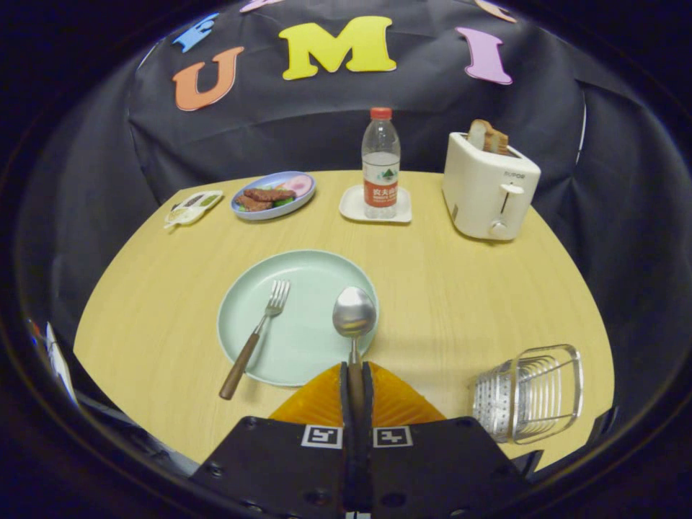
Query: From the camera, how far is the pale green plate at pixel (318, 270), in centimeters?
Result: 33.8 centimeters
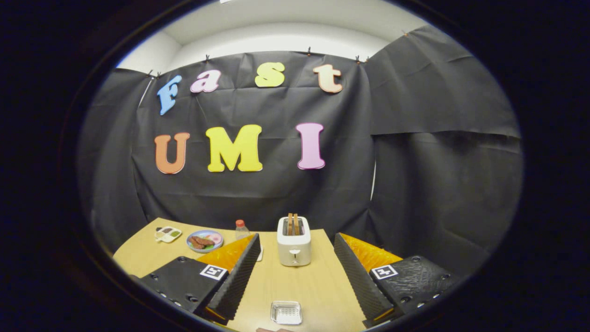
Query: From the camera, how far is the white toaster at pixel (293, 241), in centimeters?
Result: 45.1 centimeters
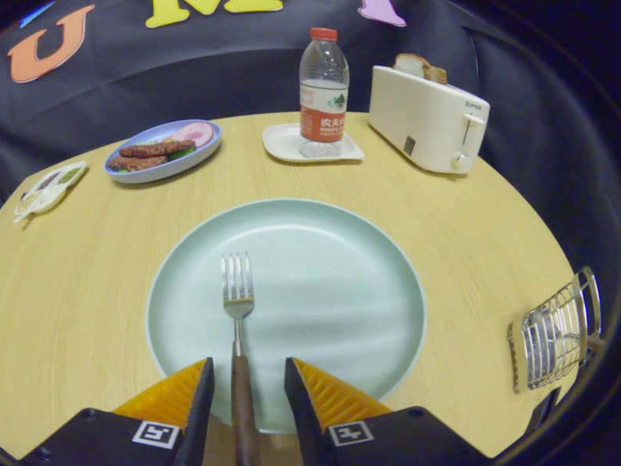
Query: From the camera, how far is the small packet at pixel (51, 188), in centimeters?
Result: 27.2 centimeters
